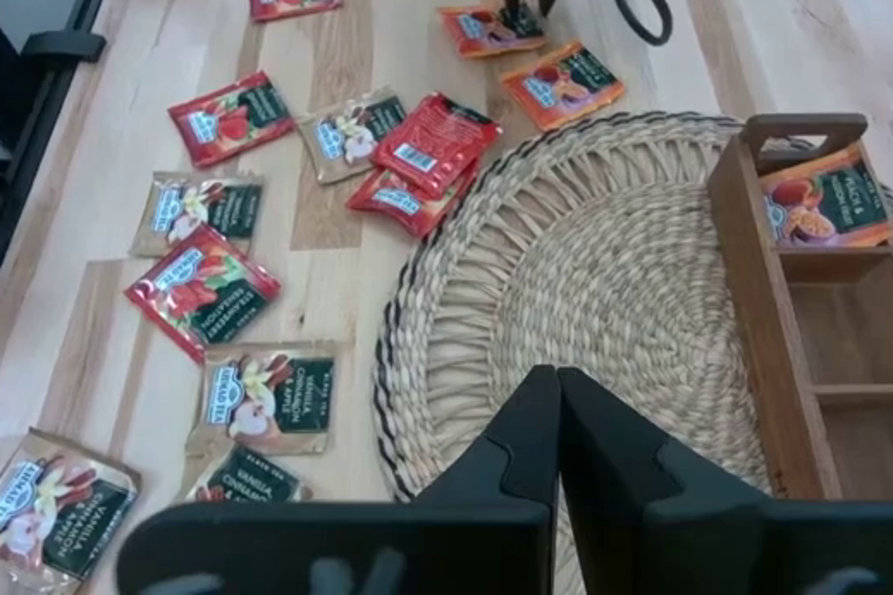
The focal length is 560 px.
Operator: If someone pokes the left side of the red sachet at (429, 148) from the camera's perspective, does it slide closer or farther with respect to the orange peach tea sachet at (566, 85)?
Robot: closer
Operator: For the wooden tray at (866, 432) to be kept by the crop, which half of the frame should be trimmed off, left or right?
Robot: left
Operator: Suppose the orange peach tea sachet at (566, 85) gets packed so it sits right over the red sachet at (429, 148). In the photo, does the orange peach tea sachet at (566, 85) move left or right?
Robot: left
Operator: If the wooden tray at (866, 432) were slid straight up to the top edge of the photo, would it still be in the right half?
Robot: yes
